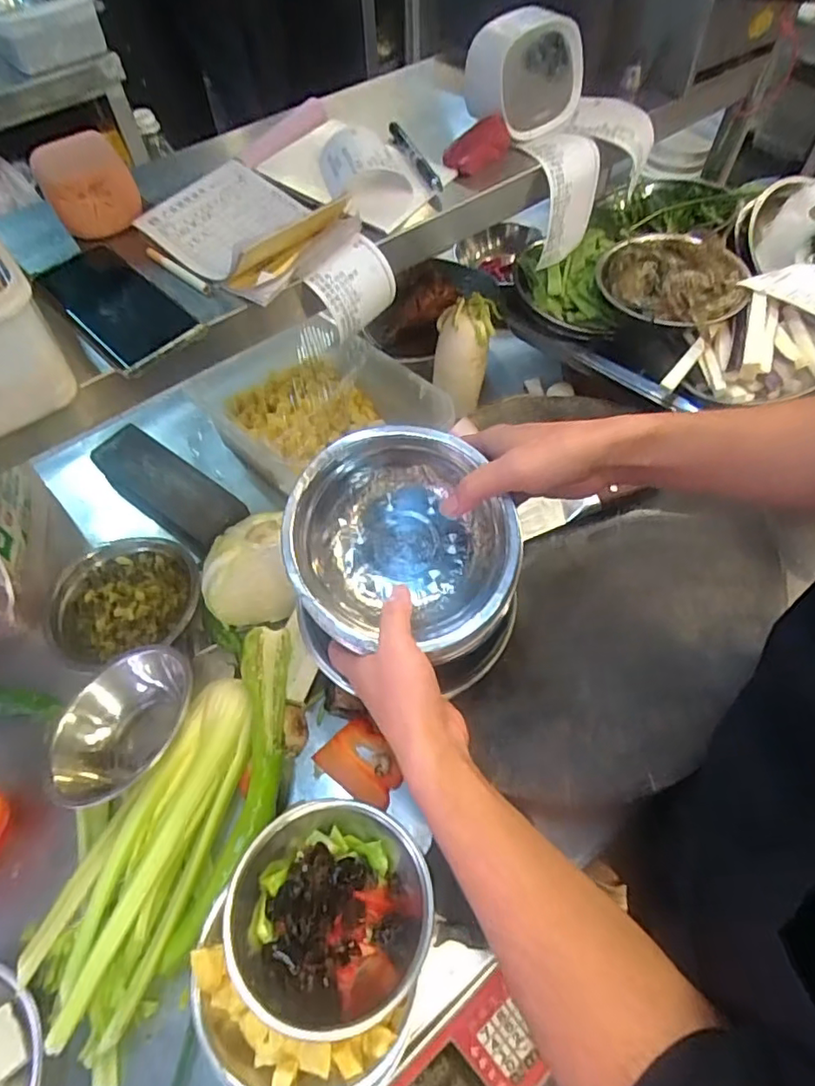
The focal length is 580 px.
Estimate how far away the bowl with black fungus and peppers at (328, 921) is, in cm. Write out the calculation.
Edge pixels: (328, 800), (328, 1042)
Actual size across the view ≈ 18.6 cm
Size in the image = 1042 - 800 = 242 px
Distance from the camera = focal length * actual size / size in the image = 580 * 18.6 / 242 = 44.6 cm
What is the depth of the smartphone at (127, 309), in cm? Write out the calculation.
Edge pixels: (76, 255), (166, 350)
Actual size across the view ≈ 10.8 cm
Size in the image = sqrt((166 - 76)^2 + (350 - 255)^2) = 131 px
Distance from the camera = focal length * actual size / size in the image = 580 * 10.8 / 131 = 47.8 cm
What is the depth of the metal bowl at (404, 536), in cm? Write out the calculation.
Edge pixels: (280, 543), (523, 545)
Actual size across the view ≈ 18.6 cm
Size in the image = sqrt((523 - 280)^2 + (545 - 543)^2) = 243 px
Distance from the camera = focal length * actual size / size in the image = 580 * 18.6 / 243 = 44.4 cm
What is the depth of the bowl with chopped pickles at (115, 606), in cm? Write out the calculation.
Edge pixels: (50, 605), (197, 605)
Actual size across the view ≈ 16.4 cm
Size in the image = 197 - 50 = 147 px
Distance from the camera = focal length * actual size / size in the image = 580 * 16.4 / 147 = 64.7 cm
